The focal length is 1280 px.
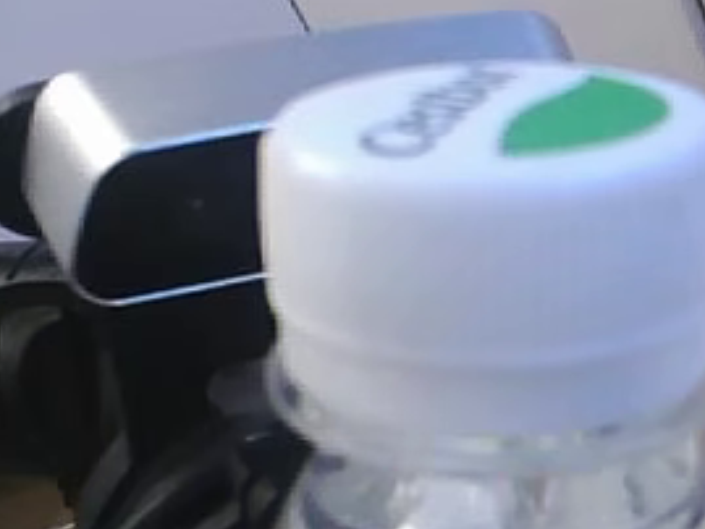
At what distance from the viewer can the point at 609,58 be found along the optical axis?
1149 mm

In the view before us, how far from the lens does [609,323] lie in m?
0.083

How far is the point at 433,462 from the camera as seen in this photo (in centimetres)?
8.9

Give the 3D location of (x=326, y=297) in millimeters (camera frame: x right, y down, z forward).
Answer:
(-2, 2, 88)

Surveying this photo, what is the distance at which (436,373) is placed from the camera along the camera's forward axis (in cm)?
8.5

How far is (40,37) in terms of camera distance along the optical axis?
119.4cm

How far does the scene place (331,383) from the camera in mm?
90

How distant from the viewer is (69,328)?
316 mm

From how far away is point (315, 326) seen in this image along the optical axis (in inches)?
3.50

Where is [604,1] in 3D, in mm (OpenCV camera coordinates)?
(222, -234, 1129)

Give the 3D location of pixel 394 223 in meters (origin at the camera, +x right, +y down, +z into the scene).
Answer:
(0.003, -0.003, 0.083)

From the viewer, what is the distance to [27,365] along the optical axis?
315 millimetres
